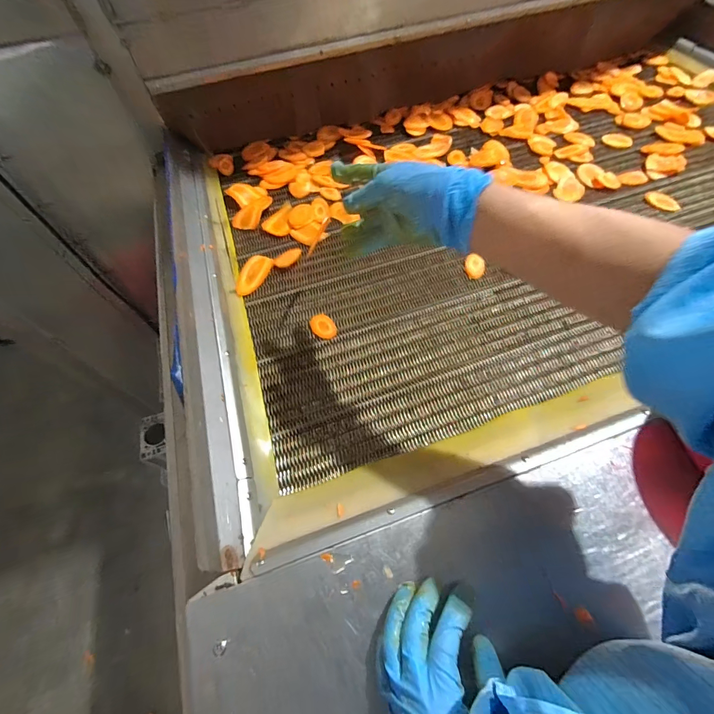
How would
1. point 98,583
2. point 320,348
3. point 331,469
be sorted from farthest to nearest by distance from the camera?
point 98,583 → point 320,348 → point 331,469

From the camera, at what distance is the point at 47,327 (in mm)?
1025

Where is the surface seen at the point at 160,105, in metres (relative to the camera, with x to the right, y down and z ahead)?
(-0.376, -0.482, 0.675)

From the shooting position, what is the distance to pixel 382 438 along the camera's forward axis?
0.46 meters

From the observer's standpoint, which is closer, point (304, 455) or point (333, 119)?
point (304, 455)

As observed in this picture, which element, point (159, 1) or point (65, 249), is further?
point (65, 249)

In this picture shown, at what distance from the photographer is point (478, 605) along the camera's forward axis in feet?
1.08

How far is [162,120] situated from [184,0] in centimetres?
19.4

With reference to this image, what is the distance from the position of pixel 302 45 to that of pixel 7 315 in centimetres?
102.8

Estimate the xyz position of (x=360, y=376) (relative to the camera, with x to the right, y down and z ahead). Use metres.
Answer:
(0.005, 0.029, 0.507)

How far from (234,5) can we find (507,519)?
914 millimetres

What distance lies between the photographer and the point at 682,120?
2.633 ft

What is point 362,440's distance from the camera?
46.1 cm

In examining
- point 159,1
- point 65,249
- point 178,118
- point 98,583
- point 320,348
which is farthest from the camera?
point 98,583

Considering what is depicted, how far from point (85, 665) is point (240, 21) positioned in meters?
2.93

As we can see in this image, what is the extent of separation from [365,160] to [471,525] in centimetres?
72.1

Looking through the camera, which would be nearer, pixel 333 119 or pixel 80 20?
pixel 80 20

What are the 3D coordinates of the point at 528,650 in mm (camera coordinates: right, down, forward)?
(149, 255, 305)

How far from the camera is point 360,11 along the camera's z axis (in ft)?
2.21

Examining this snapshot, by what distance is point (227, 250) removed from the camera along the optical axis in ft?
2.10

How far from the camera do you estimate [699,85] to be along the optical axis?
0.89 meters

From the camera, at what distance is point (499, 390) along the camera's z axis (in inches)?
19.30

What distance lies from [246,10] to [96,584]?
265.2 centimetres
